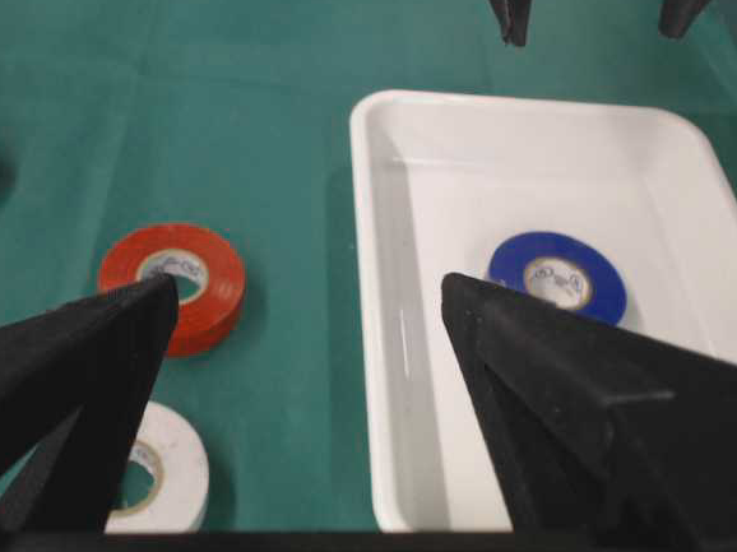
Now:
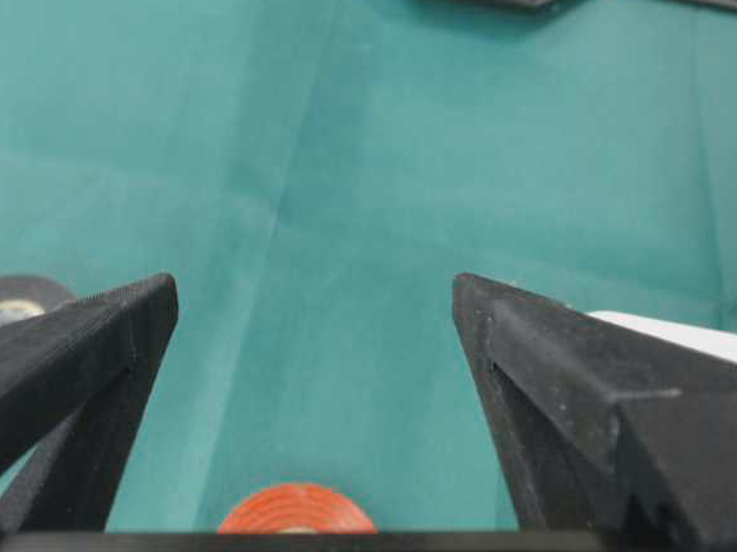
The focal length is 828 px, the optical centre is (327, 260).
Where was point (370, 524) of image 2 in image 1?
[226, 244]
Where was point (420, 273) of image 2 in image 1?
[257, 101]
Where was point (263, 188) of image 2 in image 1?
[125, 56]
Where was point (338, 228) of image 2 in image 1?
[189, 78]
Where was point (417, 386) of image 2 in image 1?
[260, 170]
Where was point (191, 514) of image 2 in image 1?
[87, 261]
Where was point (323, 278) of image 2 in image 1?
[179, 109]
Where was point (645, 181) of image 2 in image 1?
[431, 34]
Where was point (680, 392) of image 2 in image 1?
on the gripper
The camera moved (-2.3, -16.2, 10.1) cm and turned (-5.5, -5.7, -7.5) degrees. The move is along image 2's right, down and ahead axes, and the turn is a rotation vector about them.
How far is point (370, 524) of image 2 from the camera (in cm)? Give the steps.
Same point in image 1: (226, 244)
Lens distortion: small
Without the rotation = (226, 244) rotated by (5.5, 5.7, 7.5) degrees = (316, 157)
Parallax in y = 157 − 524 = -367 px
Pixels from centre = 157 − 260 = -103 px
Depth = (focal length × move down − pixels from centre × move ahead) / parallax = (828 × (-16.2) − (-103) × 10.1) / (-367) = (-13413.6 − (-1040.3)) / (-367) = -12373.3 / (-367) = 33.7 cm
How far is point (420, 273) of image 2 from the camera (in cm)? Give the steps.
Same point in image 1: (257, 101)
Lens distortion: small
Without the rotation = (257, 101) rotated by (5.5, 5.7, 7.5) degrees = (366, 15)
Parallax in y = 15 − 273 = -258 px
Pixels from centre = 15 − 260 = -245 px
Depth = (focal length × move down − pixels from centre × move ahead) / parallax = (828 × (-16.2) − (-245) × 10.1) / (-258) = (-13413.6 − (-2474.5)) / (-258) = -10939.1 / (-258) = 42.4 cm
